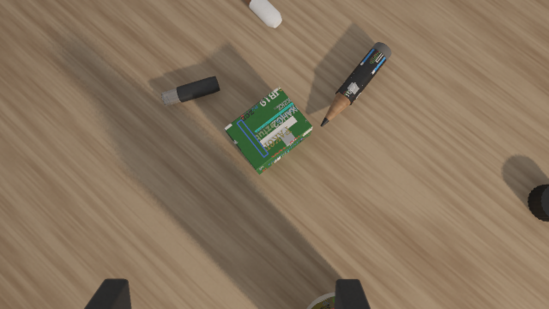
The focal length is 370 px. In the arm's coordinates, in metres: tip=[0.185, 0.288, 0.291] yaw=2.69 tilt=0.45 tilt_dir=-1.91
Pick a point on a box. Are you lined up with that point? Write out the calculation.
Box: at (268, 130)
Where the gripper would land: (269, 241)
Gap right in the image ≈ 0.001 m
Gap up in the image ≈ 0.095 m
Image right, in the arm's axes = (cos(yaw), sin(yaw)) = (cos(2.69), sin(2.69)) = (-0.900, 0.436)
Image up, in the arm's axes = (-sin(yaw), cos(yaw)) = (-0.436, -0.900)
Move = gap right * image right + gap up * image up = 0.001 * (-0.900, 0.436) + 0.095 * (-0.436, -0.900) = (-0.042, -0.085) m
Target = tip + move = (0.185, 0.288) + (-0.042, -0.085) = (0.143, 0.203) m
Length of the move = sqrt((-0.042)^2 + (-0.085)^2) = 0.095 m
Lined up (within 0.02 m)? 0.095 >= 0.02, so no
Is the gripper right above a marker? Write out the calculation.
Marker: at (358, 80)
Where the gripper would land: (269, 241)
Gap right in the image ≈ 0.080 m
Gap up in the image ≈ 0.143 m
Image right, in the arm's axes = (cos(yaw), sin(yaw)) = (cos(2.69), sin(2.69)) = (-0.900, 0.436)
Image up, in the arm's axes = (-sin(yaw), cos(yaw)) = (-0.436, -0.900)
Move = gap right * image right + gap up * image up = 0.080 * (-0.900, 0.436) + 0.143 * (-0.436, -0.900) = (-0.134, -0.094) m
Target = tip + move = (0.185, 0.288) + (-0.134, -0.094) = (0.051, 0.194) m
Length of the move = sqrt((-0.134)^2 + (-0.094)^2) = 0.164 m
Lined up (within 0.02 m)? 0.164 >= 0.02, so no
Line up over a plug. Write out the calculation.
Plug: at (191, 91)
Where the gripper would land: (269, 241)
Gap right in the image ≈ -0.073 m
Gap up in the image ≈ 0.137 m
Image right, in the arm's axes = (cos(yaw), sin(yaw)) = (cos(2.69), sin(2.69)) = (-0.900, 0.436)
Image up, in the arm's axes = (-sin(yaw), cos(yaw)) = (-0.436, -0.900)
Move = gap right * image right + gap up * image up = -0.073 * (-0.900, 0.436) + 0.137 * (-0.436, -0.900) = (0.006, -0.155) m
Target = tip + move = (0.185, 0.288) + (0.006, -0.155) = (0.191, 0.133) m
Length of the move = sqrt(0.006^2 + (-0.155)^2) = 0.155 m
Lined up to begin with (within 0.02 m)? 0.155 >= 0.02, so no
